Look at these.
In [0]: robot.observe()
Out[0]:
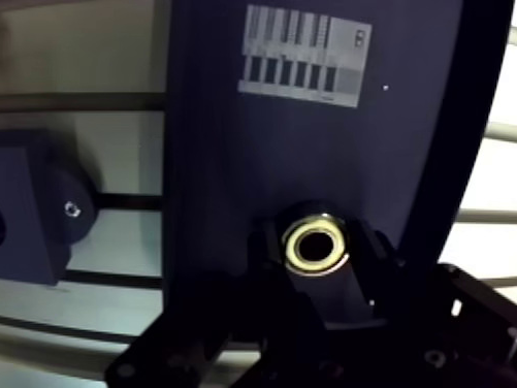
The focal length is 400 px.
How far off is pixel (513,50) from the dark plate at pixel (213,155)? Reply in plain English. Measured in 3D, the distance from the dark plate at pixel (213,155) to pixel (513,50) is 15.4 centimetres.
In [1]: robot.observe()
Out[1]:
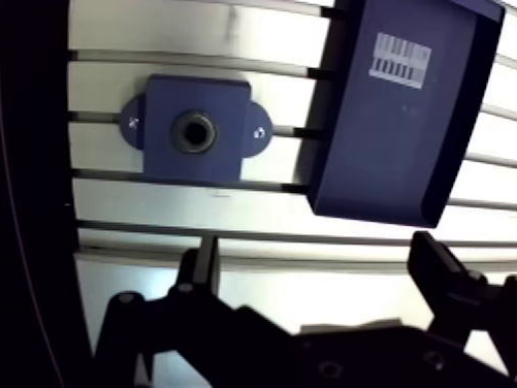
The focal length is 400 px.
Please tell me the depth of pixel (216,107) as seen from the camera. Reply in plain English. The depth of pixel (216,107) is 27.6 centimetres.
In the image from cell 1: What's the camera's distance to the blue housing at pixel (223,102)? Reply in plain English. The z-distance from the camera to the blue housing at pixel (223,102) is 27.5 centimetres.
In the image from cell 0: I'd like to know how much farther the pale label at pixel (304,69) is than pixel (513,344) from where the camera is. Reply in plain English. From the viewpoint, the pale label at pixel (304,69) is farther than pixel (513,344) by approximately 6.0 centimetres.
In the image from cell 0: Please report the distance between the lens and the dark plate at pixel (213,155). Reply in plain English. From where the picture was taken, the dark plate at pixel (213,155) is about 16.9 centimetres away.
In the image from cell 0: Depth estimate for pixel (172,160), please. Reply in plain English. Along the camera's viewing axis, pixel (172,160) is 15.2 centimetres out.
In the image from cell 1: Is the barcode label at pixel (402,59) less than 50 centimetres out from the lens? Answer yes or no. Yes
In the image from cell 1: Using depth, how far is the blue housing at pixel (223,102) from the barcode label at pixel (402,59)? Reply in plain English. The direct distance between the blue housing at pixel (223,102) and the barcode label at pixel (402,59) works out to 14.7 centimetres.
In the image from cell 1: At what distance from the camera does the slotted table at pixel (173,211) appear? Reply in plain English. Relative to the camera, the slotted table at pixel (173,211) sits at a depth of 33.7 centimetres.
